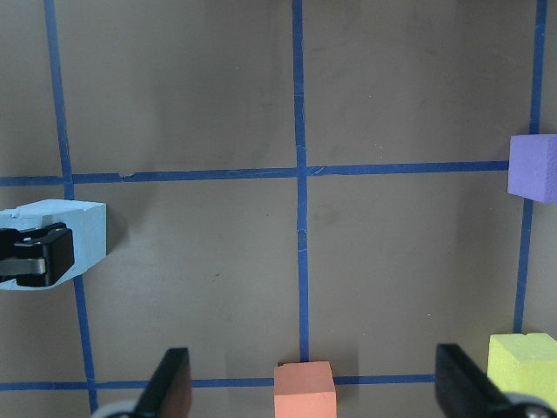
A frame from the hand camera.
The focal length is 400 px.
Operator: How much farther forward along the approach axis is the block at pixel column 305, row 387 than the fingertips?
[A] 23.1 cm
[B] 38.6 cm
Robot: A
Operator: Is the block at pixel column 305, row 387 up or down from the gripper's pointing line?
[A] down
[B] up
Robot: A
